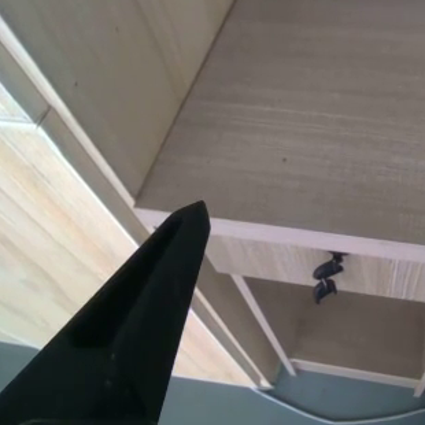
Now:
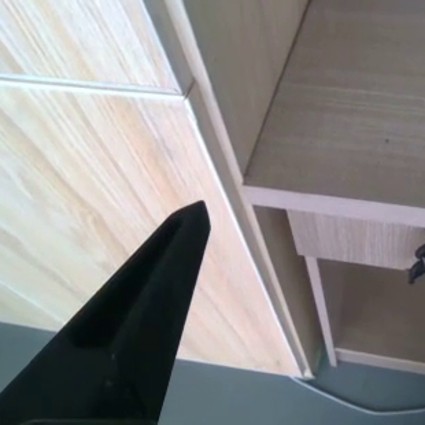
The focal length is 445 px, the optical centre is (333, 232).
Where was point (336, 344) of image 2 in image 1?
[291, 356]
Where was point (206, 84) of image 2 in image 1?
[64, 111]
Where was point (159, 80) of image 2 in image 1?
[6, 108]
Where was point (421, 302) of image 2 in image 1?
[378, 311]
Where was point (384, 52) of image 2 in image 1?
[296, 67]
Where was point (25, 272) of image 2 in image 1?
out of view
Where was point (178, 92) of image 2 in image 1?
[29, 120]
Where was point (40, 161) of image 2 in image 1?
out of view
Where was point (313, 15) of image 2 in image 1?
[230, 30]
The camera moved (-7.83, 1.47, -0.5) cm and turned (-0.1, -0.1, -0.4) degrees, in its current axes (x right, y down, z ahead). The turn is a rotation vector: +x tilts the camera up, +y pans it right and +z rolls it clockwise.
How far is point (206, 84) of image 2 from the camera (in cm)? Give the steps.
In image 1: (64, 111)
Lens distortion: small
Without the rotation = (64, 111) rotated by (0.1, 0.1, 0.4) degrees = (66, 108)
Shift in x = 66 - 206 = -140 px
Pixels from centre = 66 - 333 = -267 px
Depth = (focal length * move right - pixels from centre * move ahead) / shift = (445 * (-7.83) - (-267) * (-0.5)) / (-140) = (-3484.35 - 133.5) / (-140) = -3617.85 / (-140) = 25.8 cm
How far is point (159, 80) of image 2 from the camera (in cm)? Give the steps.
In image 1: (6, 108)
Lens distortion: too large to triangulate
Estimated depth: about 23.7 cm
